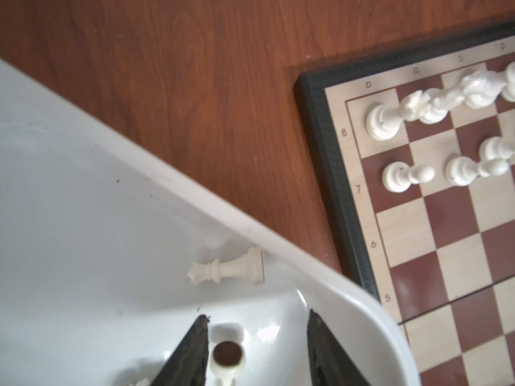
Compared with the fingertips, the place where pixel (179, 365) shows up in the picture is lower.
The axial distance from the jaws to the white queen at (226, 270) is 2.8 cm.
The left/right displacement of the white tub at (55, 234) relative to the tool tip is 11.3 cm to the left.
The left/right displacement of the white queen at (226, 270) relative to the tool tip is 1.7 cm to the left.
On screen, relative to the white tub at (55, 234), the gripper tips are lower.
